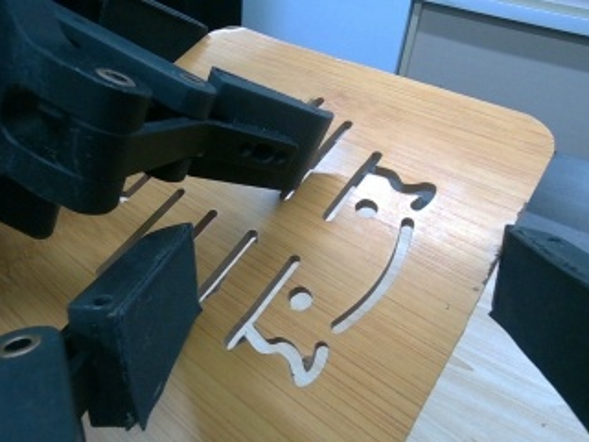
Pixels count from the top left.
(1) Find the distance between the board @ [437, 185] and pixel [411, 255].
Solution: That's roughly 0.8 inches.
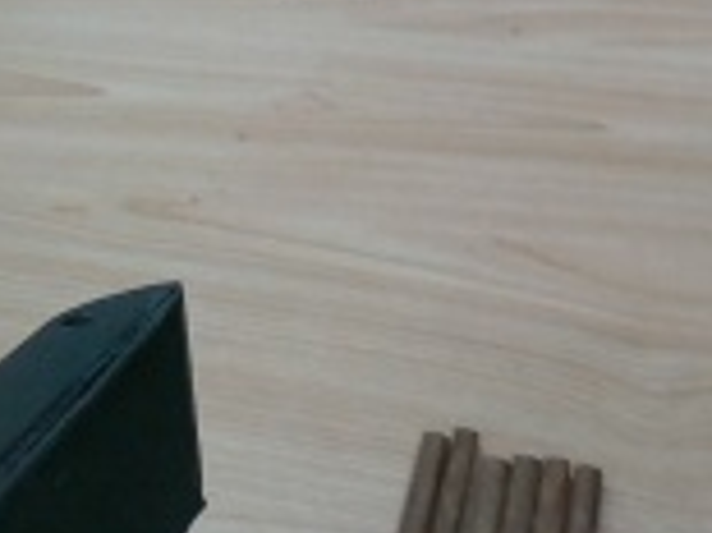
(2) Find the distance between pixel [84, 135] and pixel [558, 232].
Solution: That's roughly 6.5 inches.
